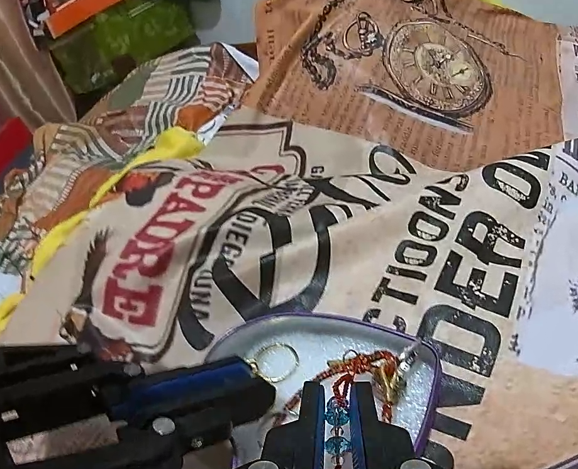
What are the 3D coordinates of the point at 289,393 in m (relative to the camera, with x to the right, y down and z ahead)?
(-0.001, 0.065, 0.152)

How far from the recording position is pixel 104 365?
5.15 inches

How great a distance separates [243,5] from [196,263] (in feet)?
4.76

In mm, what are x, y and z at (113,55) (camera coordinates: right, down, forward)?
(-633, -664, 1193)

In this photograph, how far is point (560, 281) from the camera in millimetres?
169

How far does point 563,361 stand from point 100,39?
58.48 inches

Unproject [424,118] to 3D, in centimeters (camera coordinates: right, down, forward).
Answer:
(13.1, -12.0, 36.3)

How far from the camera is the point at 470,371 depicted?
0.15 metres

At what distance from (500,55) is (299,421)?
490 mm

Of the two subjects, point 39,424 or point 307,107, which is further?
point 307,107

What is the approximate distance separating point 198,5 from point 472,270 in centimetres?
163.3

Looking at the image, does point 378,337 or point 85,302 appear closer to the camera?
point 378,337

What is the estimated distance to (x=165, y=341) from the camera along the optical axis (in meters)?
0.21

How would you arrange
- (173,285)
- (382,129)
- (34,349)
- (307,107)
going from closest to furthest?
1. (34,349)
2. (173,285)
3. (382,129)
4. (307,107)

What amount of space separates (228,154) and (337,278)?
0.820ft

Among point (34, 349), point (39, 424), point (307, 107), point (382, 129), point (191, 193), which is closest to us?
point (39, 424)

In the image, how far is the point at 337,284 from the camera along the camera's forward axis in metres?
0.20

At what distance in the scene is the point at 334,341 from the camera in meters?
0.16

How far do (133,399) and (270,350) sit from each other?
0.220 feet

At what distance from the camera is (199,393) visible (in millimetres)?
126

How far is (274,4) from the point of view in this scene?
0.43 m

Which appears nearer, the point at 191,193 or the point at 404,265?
the point at 404,265

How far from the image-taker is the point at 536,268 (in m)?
0.18
